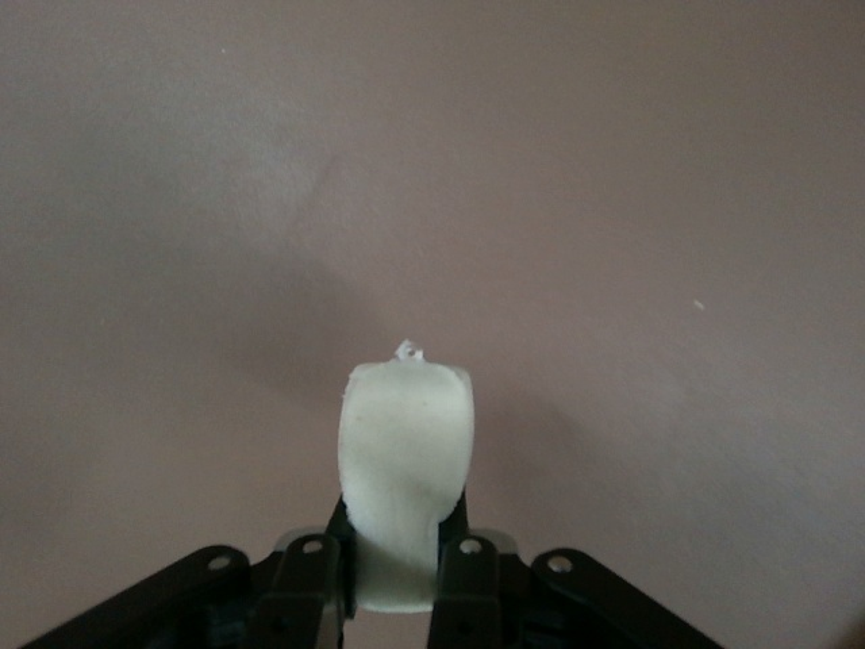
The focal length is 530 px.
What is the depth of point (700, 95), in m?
0.245
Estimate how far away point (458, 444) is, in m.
0.133
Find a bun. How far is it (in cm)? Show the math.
Location: (406, 473)
Edge pixels: (339, 477), (466, 477)
Size in pixels = 466 - 339 = 127 px
Physical size: about 3.2 cm
Depth = focal length * physical size / size in pixels = 530 * 3.2 / 127 = 13.4 cm
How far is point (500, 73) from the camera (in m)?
0.249
